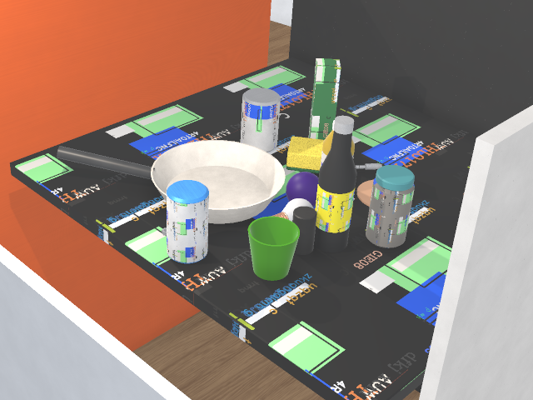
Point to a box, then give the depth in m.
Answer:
[324,97], 1.613 m

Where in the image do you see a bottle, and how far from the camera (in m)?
[336,190], 1.328 m

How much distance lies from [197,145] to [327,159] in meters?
0.352

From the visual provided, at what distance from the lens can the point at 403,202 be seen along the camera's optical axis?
4.461 feet

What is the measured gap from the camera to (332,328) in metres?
1.234

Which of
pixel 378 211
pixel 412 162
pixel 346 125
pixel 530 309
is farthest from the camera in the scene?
pixel 412 162

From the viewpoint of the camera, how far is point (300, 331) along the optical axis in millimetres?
1226

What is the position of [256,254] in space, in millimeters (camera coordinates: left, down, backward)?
(15, 84, -1296)

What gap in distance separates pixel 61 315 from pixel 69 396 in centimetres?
14.1

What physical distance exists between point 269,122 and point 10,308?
659 mm

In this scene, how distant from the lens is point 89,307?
6.740 ft

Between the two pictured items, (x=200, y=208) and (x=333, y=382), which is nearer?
(x=333, y=382)

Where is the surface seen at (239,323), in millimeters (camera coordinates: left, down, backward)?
(40, 182, -1234)

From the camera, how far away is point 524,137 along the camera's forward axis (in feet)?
2.780

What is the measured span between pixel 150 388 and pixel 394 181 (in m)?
0.574

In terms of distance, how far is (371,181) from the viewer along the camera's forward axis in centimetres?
158.6

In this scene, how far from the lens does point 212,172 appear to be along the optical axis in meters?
1.580

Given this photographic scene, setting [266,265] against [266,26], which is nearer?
[266,265]

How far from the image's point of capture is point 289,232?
52.50 inches
